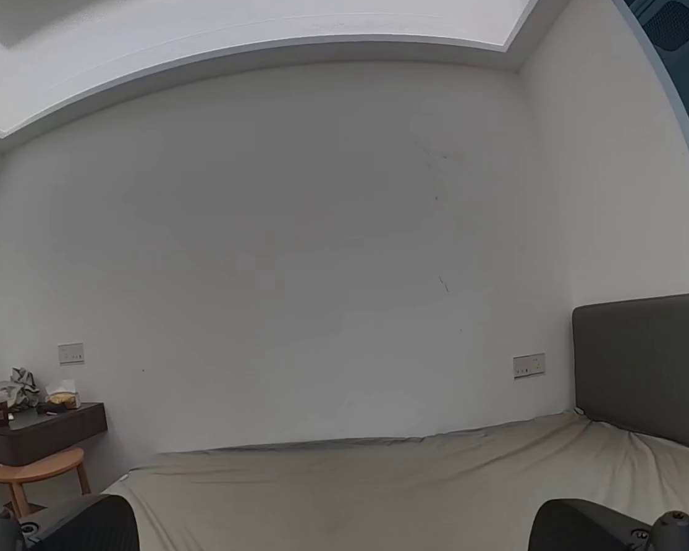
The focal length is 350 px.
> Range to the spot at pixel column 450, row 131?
The spot at pixel column 450, row 131 sits about 64.1 inches away.
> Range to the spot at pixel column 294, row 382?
The spot at pixel column 294, row 382 sits about 55.4 inches away.
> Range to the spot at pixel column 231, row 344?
The spot at pixel column 231, row 344 sits about 55.9 inches away.
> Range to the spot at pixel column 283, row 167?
The spot at pixel column 283, row 167 sits about 61.2 inches away.
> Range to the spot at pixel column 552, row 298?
The spot at pixel column 552, row 298 sits about 59.5 inches away.
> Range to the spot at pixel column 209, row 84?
The spot at pixel column 209, row 84 sits about 64.1 inches away.
